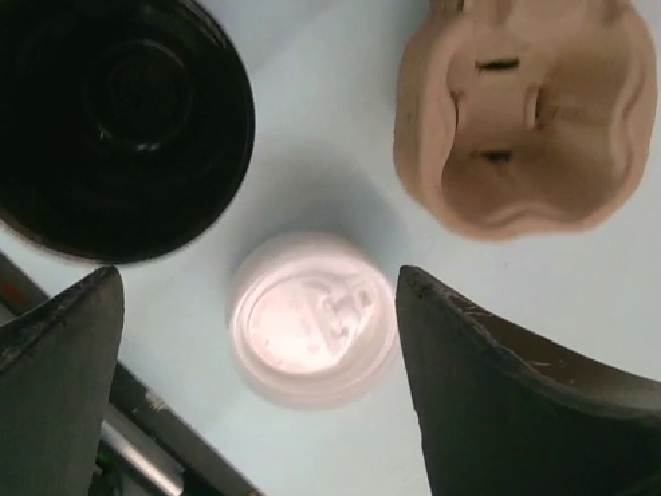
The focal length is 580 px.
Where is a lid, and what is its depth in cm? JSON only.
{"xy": [310, 302], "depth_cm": 30.9}
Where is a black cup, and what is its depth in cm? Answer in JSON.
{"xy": [97, 101], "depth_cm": 25.6}
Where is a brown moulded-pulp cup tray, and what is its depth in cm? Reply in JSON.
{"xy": [527, 67], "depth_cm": 28.0}
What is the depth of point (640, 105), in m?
0.25
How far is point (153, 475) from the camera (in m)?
0.36
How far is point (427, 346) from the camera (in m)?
0.12
